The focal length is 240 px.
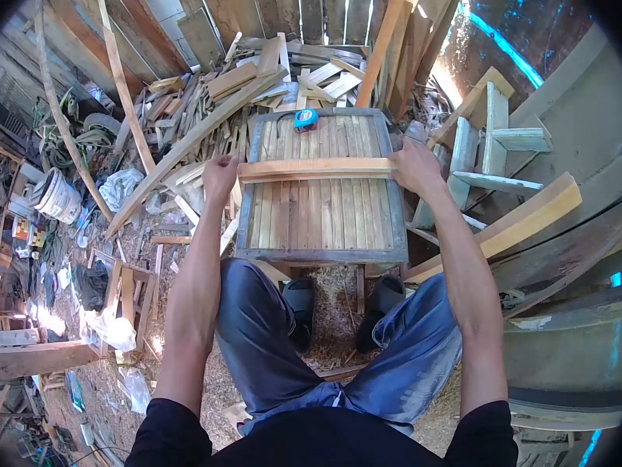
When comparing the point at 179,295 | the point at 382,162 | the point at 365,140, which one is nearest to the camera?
the point at 179,295

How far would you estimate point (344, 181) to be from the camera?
500 mm

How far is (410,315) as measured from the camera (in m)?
0.393

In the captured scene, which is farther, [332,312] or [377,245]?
[332,312]

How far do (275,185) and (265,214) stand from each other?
6.8 cm

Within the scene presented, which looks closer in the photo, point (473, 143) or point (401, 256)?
point (401, 256)

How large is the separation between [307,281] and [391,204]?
0.413 meters

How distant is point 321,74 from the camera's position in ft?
2.771

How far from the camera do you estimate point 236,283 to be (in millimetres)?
345

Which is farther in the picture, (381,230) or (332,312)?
(332,312)

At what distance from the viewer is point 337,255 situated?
1.441 feet

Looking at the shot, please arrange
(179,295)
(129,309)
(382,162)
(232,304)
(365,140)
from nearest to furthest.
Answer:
(179,295)
(232,304)
(382,162)
(365,140)
(129,309)

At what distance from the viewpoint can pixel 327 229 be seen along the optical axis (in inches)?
18.49

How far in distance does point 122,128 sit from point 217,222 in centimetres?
111.2

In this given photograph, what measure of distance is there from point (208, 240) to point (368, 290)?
56.3 centimetres

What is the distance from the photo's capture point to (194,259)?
31.2cm

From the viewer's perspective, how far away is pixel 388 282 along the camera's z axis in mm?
684

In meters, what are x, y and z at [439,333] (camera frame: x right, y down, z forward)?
(0.202, 0.153, 0.311)

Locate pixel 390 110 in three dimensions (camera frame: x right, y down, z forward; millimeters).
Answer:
(356, -549, 920)

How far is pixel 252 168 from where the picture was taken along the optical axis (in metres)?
0.473

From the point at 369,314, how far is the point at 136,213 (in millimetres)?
1133

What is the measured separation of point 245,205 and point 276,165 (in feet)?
0.351

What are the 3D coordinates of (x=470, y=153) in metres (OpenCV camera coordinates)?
(0.458, -0.232, 0.547)
